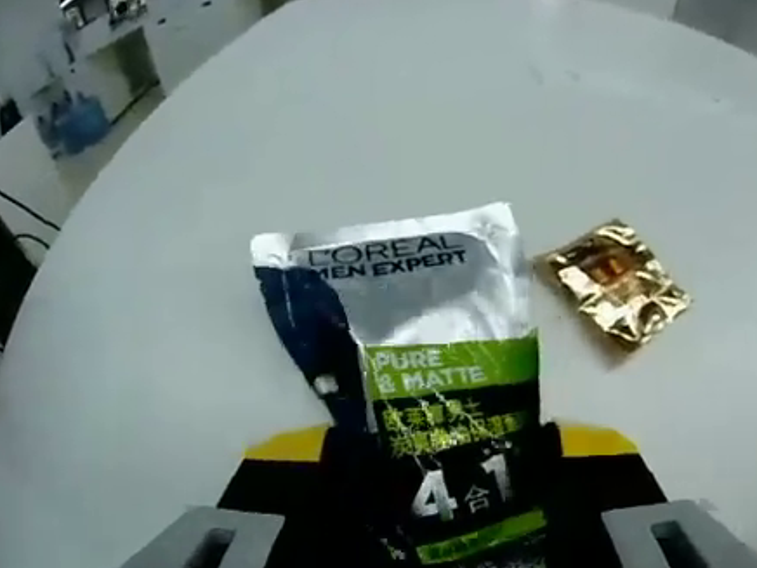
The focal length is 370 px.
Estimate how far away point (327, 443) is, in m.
0.091
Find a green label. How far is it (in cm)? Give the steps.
Pixel: (460, 365)
Edges: (367, 373), (537, 362)
Size in pixels = sqrt((537 - 367)^2 + (373 - 362)^2) = 170 px
Physical size ≈ 5.5 cm
Distance from the camera = focal length * physical size / size in pixels = 370 * 5.5 / 170 = 12.0 cm
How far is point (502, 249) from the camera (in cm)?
14.9
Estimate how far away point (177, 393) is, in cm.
12.9
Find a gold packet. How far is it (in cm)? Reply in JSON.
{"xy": [608, 270], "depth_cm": 16.1}
